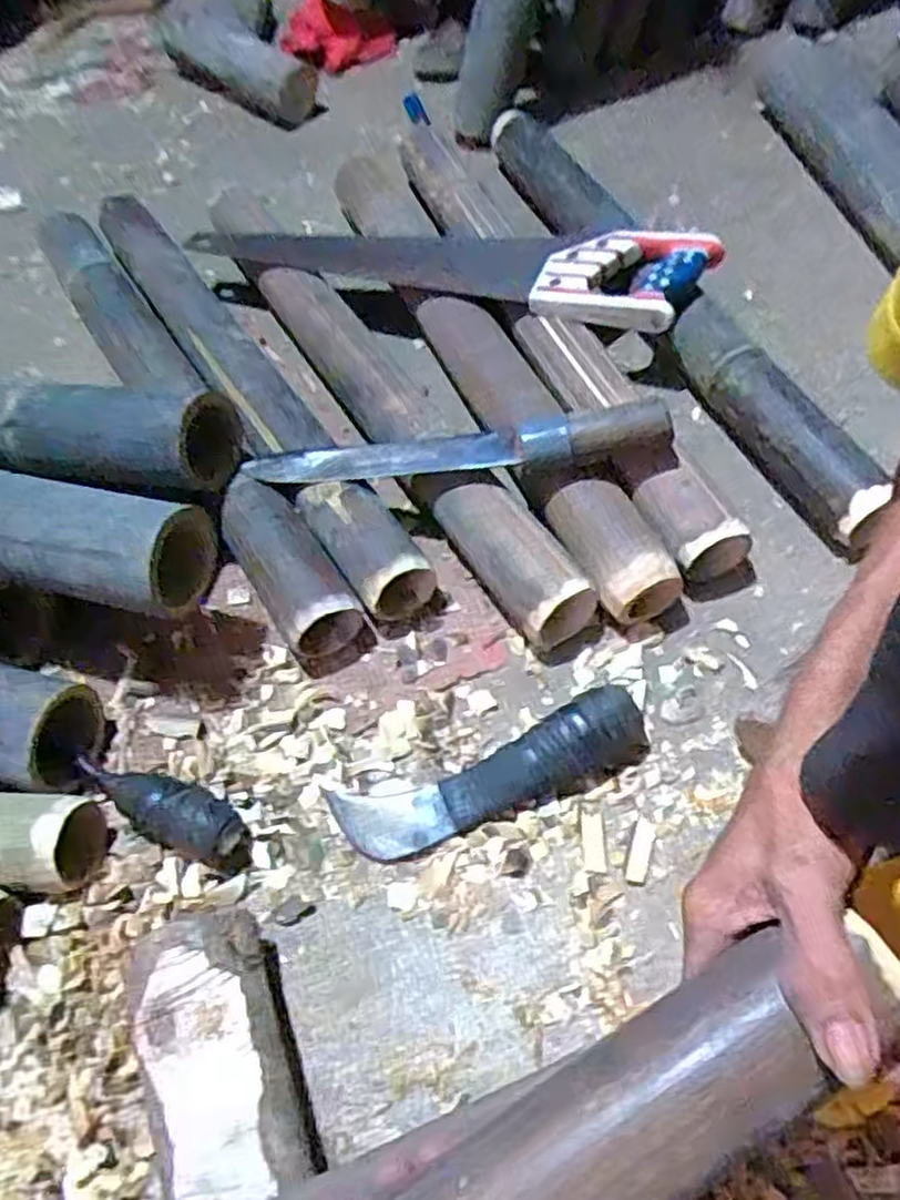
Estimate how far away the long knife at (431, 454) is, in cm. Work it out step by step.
Edge pixels: (265, 483), (673, 422)
Physical size parallel to the image plane ≈ 31.3 cm
Apparent size = √((673 - 265)² + (483 - 422)²) = 413 px
Focal length ≈ 790 px
Depth = focal length × physical size / apparent size = 790 × 31.3 / 413 = 59.9 cm
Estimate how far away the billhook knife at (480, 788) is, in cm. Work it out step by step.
Edge pixels: (344, 835), (643, 719)
Physical size parallel to the image plane ≈ 21.0 cm
Apparent size = √((643 - 344)² + (835 - 719)²) = 321 px
Depth = focal length × physical size / apparent size = 790 × 21.0 / 321 = 51.7 cm
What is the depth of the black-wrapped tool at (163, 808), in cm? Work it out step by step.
Edge pixels: (78, 763), (249, 852)
Physical size parallel to the image plane ≈ 12.4 cm
Apparent size = √((249 - 78)² + (852 - 763)²) = 193 px
Depth = focal length × physical size / apparent size = 790 × 12.4 / 193 = 50.8 cm
